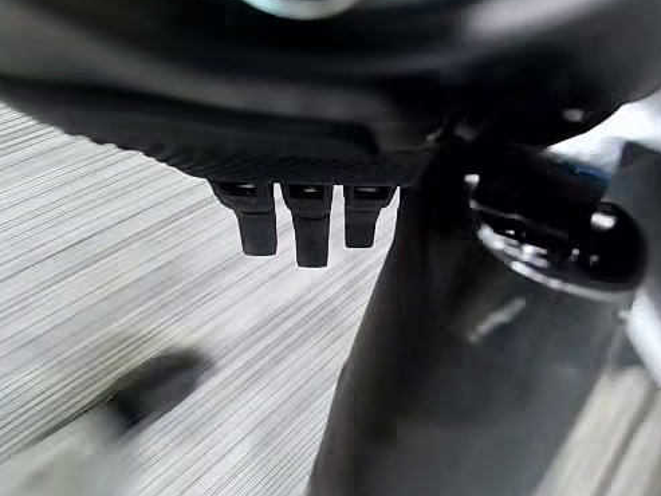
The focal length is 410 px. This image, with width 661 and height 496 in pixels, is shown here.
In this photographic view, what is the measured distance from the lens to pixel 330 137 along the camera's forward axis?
0.212 feet

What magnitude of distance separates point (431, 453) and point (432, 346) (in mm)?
19

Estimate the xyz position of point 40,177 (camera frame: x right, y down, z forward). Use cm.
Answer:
(-38.6, -9.6, 58.9)

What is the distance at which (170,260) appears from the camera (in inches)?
24.68

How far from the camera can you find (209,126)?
6.2 cm

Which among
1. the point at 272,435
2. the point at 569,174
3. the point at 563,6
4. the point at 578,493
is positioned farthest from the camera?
the point at 578,493

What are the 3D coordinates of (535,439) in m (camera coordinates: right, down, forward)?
(0.033, 0.031, 0.064)

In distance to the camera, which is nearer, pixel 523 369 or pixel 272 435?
pixel 523 369

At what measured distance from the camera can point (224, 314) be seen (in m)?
0.643

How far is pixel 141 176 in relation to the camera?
0.630 m

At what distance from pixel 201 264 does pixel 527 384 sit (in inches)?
24.45

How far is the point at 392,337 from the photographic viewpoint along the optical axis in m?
0.076

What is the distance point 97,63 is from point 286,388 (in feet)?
2.156

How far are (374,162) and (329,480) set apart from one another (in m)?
0.072

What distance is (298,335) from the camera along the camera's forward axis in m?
0.678

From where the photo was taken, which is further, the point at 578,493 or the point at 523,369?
the point at 578,493

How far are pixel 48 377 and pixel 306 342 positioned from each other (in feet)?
1.105

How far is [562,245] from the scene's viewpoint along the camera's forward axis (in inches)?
2.40

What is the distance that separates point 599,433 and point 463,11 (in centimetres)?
109.3

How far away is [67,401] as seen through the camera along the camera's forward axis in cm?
56.1

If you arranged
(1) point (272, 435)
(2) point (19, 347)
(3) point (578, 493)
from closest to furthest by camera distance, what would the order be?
(2) point (19, 347) < (1) point (272, 435) < (3) point (578, 493)

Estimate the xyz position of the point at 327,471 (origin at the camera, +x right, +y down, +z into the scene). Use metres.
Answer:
(0.000, 0.051, 0.096)

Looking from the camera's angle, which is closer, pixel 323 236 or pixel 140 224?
pixel 323 236
